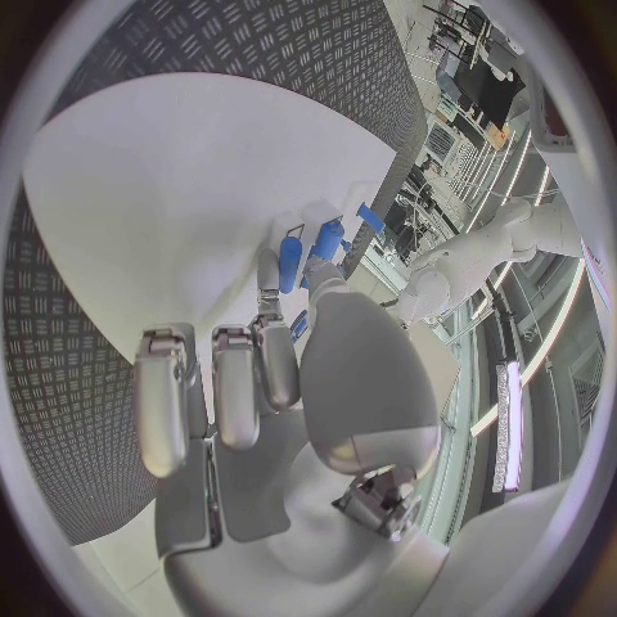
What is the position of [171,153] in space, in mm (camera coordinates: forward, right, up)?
(42, -48, 45)

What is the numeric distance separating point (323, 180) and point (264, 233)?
6.4cm

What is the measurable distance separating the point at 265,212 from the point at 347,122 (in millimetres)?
91

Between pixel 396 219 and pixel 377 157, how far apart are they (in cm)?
170.3

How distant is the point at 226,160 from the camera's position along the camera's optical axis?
62mm

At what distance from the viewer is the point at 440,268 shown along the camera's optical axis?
28.9 cm

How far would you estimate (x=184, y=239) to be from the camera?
0.068m

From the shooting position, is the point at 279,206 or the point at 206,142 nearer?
the point at 206,142

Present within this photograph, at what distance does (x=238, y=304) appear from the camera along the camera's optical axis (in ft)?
0.456

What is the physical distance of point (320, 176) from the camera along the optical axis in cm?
12.4

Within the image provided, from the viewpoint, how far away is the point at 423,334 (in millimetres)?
1070

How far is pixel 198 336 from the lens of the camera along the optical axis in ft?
0.385

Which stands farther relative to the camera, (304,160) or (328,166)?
(328,166)

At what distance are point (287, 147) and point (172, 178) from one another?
0.063 meters

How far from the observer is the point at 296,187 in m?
0.110

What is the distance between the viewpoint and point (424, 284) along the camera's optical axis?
11.64 inches

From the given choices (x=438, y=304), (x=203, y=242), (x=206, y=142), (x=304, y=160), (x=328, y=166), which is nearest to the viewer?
(x=206, y=142)

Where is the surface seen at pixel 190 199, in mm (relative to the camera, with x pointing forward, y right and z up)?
(60, -48, 37)

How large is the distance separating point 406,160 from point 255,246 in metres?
0.469

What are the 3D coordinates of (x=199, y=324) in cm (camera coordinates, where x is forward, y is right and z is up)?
(11.2, -7.4, -1.0)

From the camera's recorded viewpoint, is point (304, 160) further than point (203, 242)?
Yes

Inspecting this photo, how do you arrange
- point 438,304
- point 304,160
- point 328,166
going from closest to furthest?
point 304,160, point 328,166, point 438,304

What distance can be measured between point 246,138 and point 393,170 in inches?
14.46
